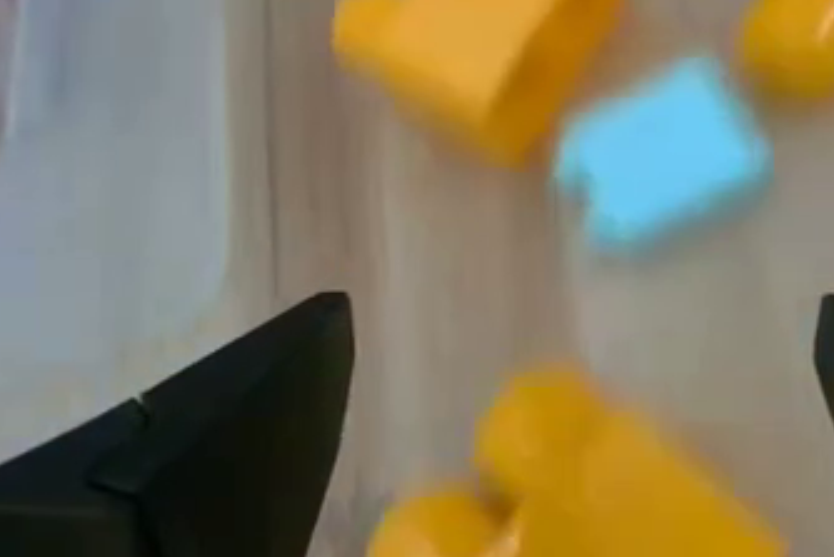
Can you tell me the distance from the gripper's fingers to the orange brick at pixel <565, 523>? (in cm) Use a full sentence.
Right now, the orange brick at pixel <565, 523> is 6.0 cm from the gripper tips.
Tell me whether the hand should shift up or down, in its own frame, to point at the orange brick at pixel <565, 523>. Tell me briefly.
Move the gripper down.
